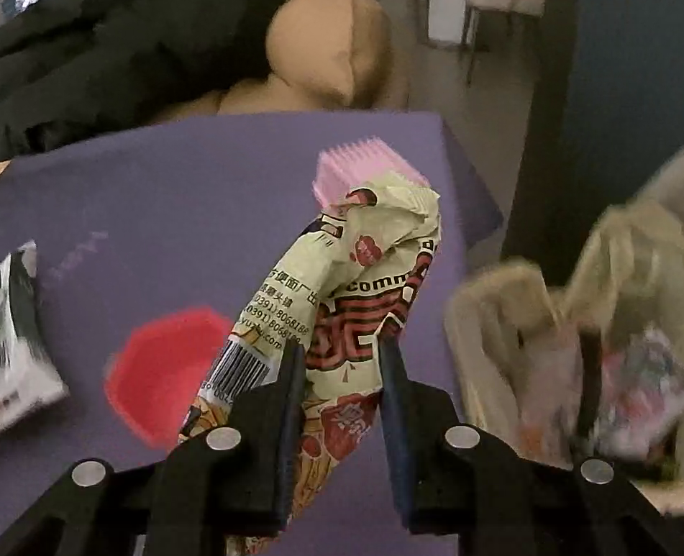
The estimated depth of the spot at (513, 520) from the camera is 0.057 meters.
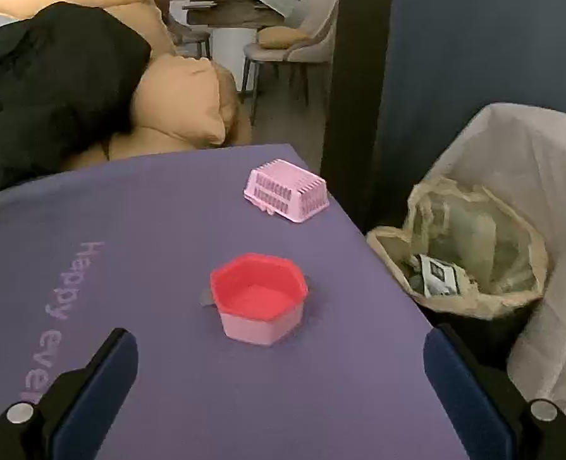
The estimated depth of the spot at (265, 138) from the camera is 2.162 meters.
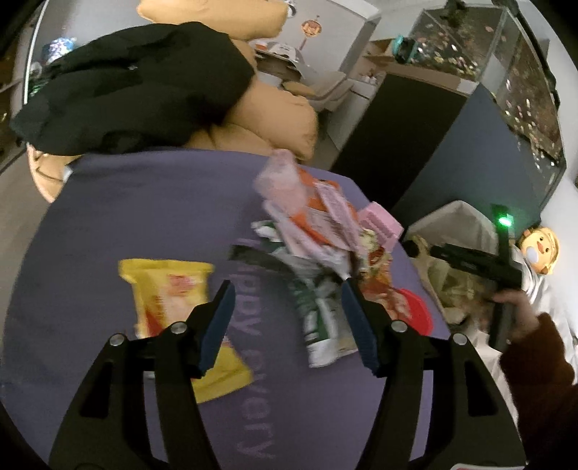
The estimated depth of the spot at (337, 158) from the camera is 0.889 meters.
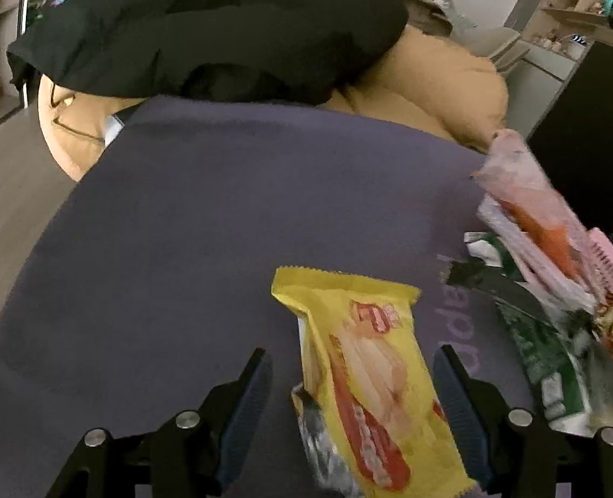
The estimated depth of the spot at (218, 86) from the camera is 0.289 meters.
